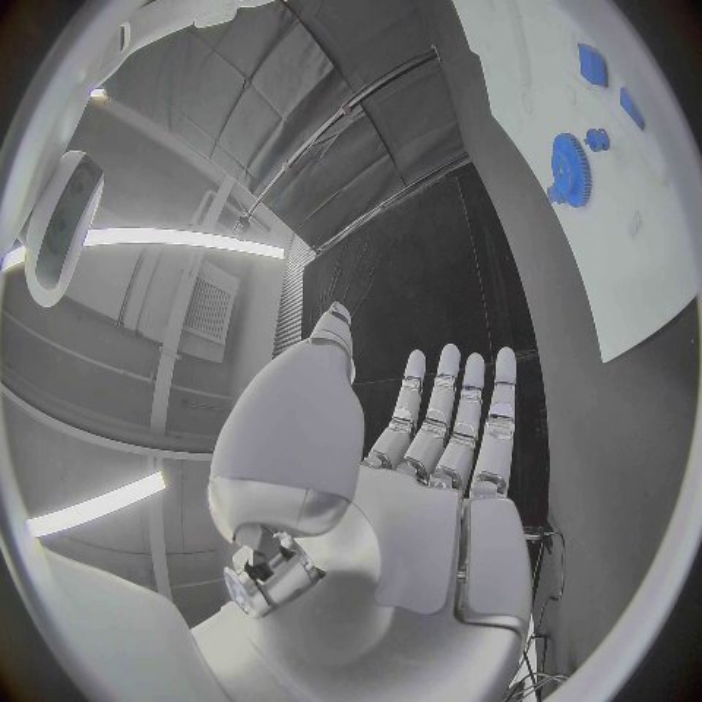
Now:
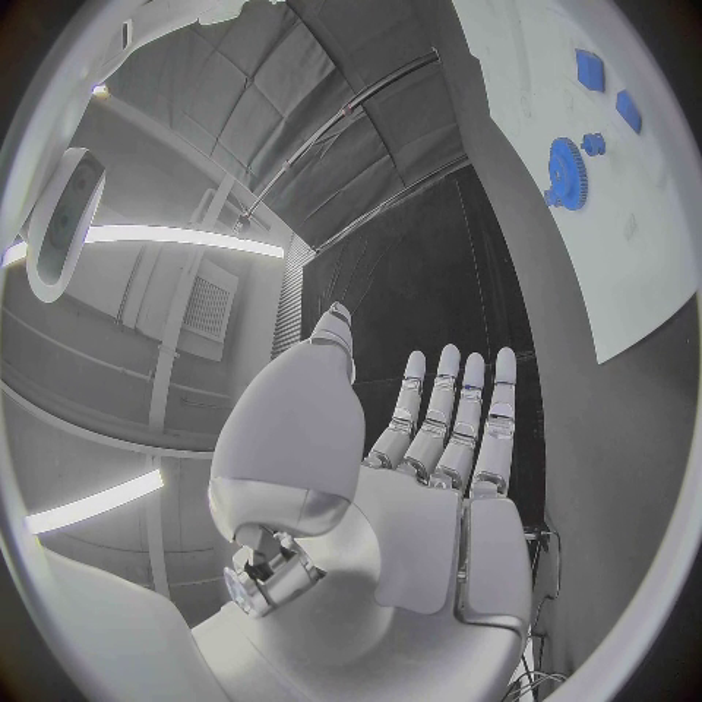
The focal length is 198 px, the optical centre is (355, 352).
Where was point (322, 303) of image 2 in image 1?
[323, 304]
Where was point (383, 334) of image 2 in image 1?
[384, 334]
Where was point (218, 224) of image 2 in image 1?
[218, 226]
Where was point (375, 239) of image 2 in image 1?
[375, 238]
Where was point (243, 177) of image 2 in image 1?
[243, 179]
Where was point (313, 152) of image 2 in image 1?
[313, 153]
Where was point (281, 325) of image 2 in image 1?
[282, 326]
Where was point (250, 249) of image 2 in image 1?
[251, 250]
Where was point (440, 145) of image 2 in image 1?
[440, 144]
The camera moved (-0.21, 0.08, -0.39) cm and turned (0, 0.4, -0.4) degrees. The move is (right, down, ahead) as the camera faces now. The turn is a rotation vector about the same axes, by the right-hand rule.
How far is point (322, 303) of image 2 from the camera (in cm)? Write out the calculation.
Match in image 1: (323, 304)
Lens distortion: too large to triangulate
Depth: about 118.6 cm
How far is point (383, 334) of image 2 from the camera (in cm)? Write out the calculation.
Match in image 1: (384, 334)
Lens distortion: small
Corrected for the turn = (384, 334) rotated by (0, -0.4, 0.4) degrees = (383, 334)
Shift in x = 383 - 383 = 0 px, too small to triangulate
Depth: about 90.8 cm
